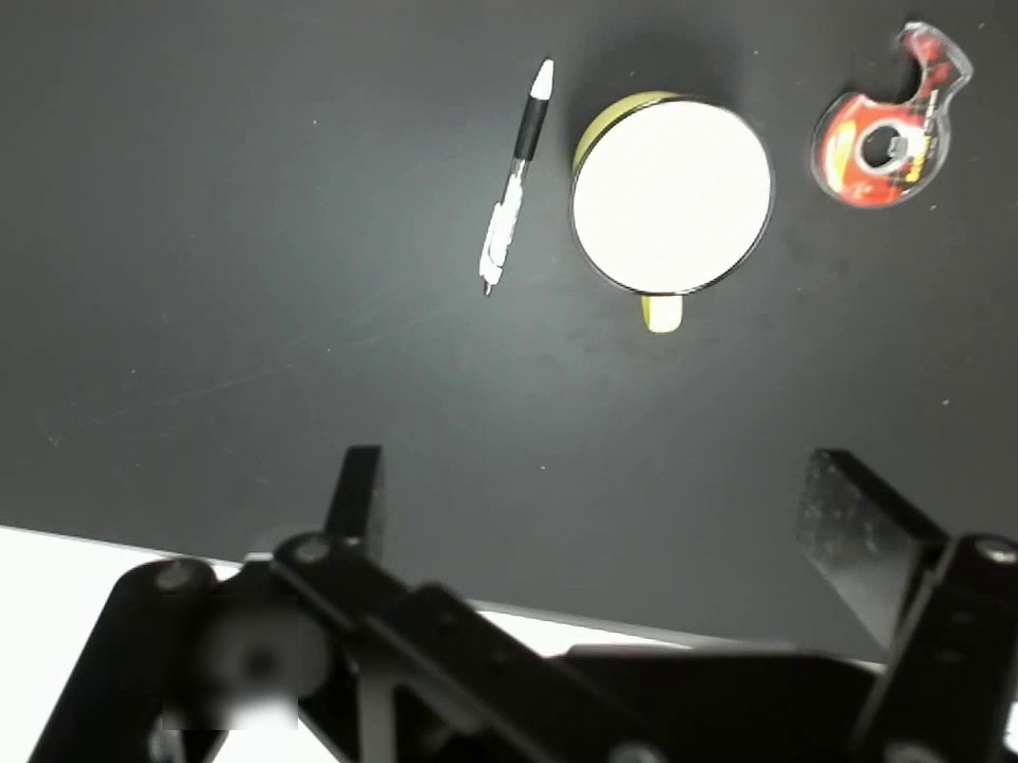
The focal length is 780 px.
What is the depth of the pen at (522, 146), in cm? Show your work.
Real size ≈ 13.7 cm
Edge pixels: (484, 289), (547, 58)
Apparent size = sqrt((547 - 484)^2 + (289 - 58)^2) = 239 px
Distance from the camera = focal length * real size / apparent size = 780 * 13.7 / 239 = 44.7 cm
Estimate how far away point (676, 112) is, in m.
0.35
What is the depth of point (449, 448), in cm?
54.2
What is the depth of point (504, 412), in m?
0.53
